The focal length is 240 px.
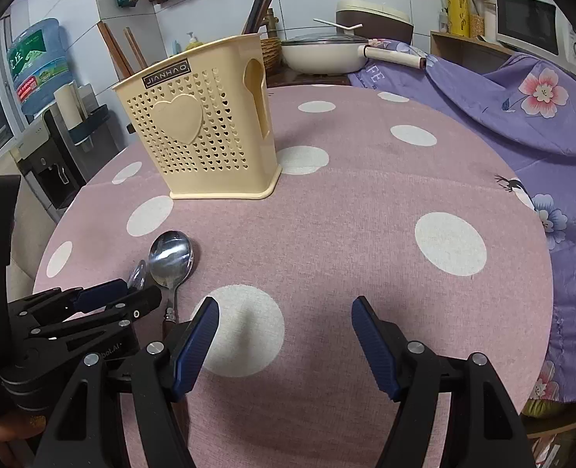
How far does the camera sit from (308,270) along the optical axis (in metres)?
0.174

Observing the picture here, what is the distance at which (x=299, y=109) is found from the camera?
40.5 cm

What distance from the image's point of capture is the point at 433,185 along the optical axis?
0.217 metres

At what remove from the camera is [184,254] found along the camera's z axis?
0.182 meters

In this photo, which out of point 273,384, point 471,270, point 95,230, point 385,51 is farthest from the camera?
point 385,51

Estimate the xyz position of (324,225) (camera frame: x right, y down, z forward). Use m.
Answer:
(0.031, -0.007, 0.202)

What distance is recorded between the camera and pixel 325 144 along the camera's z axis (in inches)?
11.71

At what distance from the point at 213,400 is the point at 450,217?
24.0 centimetres

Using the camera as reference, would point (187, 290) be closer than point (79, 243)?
Yes

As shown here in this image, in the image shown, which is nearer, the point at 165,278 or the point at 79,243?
the point at 165,278

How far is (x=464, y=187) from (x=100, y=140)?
1137 millimetres

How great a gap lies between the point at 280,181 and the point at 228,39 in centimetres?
15.8

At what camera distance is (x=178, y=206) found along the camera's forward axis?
0.831 ft

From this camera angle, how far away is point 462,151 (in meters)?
0.258

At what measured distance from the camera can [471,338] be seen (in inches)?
4.51

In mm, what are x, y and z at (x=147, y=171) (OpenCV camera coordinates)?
(-233, -104, 338)

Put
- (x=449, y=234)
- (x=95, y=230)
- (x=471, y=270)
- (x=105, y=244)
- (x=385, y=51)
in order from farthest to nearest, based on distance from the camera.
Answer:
(x=385, y=51)
(x=95, y=230)
(x=105, y=244)
(x=449, y=234)
(x=471, y=270)

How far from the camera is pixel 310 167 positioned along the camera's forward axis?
0.867ft

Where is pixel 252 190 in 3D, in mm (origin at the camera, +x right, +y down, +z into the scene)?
(-35, -44, 235)

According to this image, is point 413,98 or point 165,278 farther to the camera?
point 413,98

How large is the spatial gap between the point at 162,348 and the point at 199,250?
140 millimetres

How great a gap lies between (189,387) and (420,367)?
0.263 feet

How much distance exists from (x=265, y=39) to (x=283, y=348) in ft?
2.726
